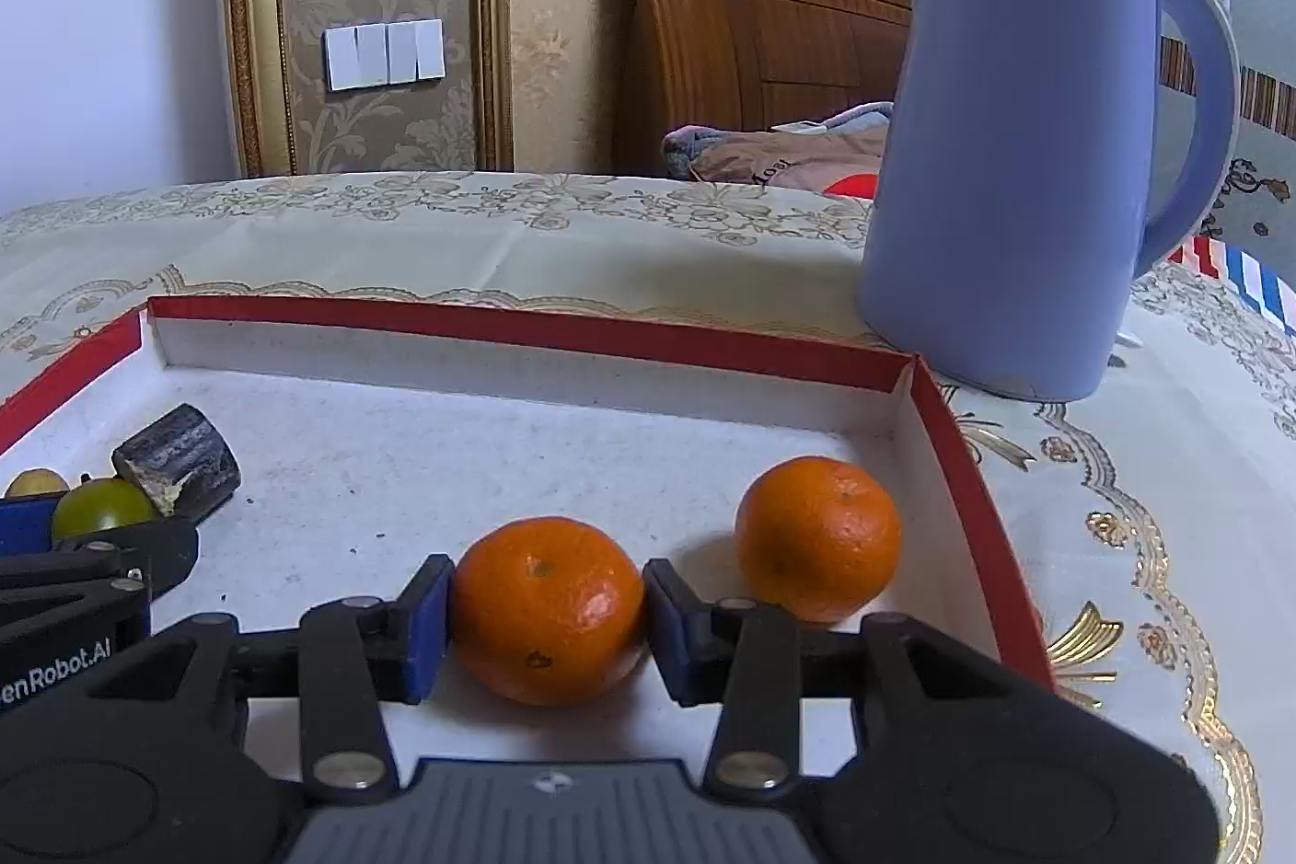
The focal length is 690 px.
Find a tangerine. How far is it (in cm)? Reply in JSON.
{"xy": [548, 620], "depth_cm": 13.2}
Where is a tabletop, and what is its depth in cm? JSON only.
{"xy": [433, 238], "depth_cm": 41.4}
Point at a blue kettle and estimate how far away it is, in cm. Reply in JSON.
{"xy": [1022, 155], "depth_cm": 22.6}
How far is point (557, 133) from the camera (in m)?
1.109
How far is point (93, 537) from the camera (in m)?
0.143
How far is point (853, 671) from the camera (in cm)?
8.7
